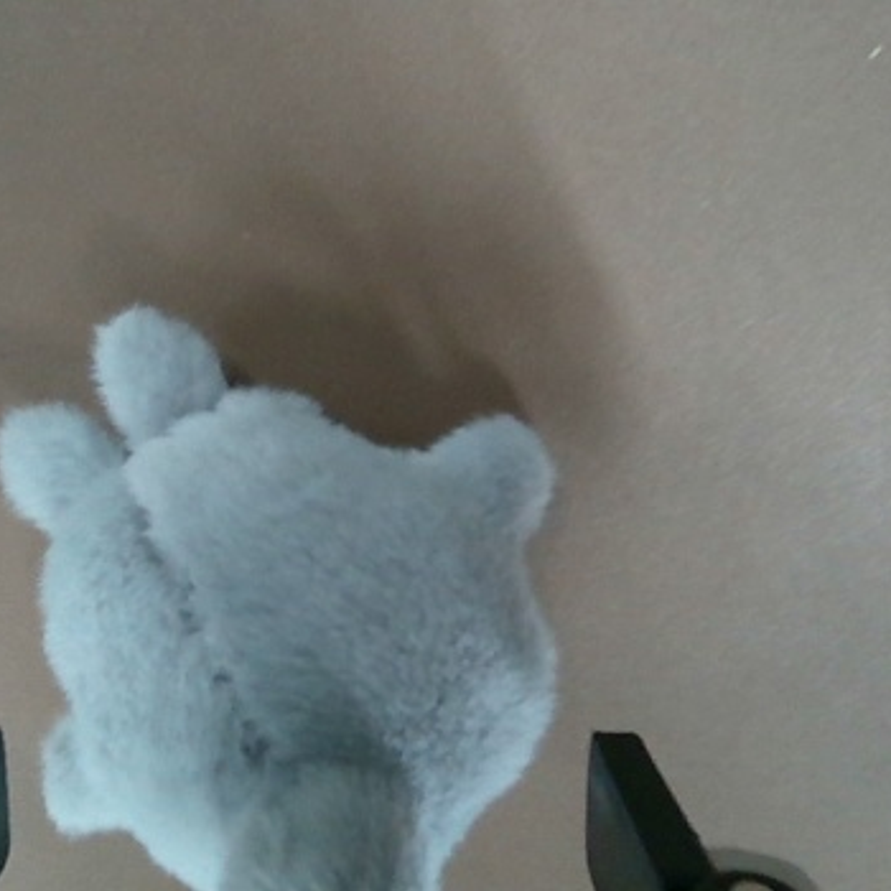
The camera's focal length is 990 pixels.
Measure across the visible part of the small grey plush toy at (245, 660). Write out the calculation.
Physical size ≈ 7.9 cm
Edges: (49, 660), (556, 660)
Size in pixels = 556 − 49 = 507 px
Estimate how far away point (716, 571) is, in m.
0.198
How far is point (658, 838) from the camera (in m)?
0.119
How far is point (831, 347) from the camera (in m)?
0.179
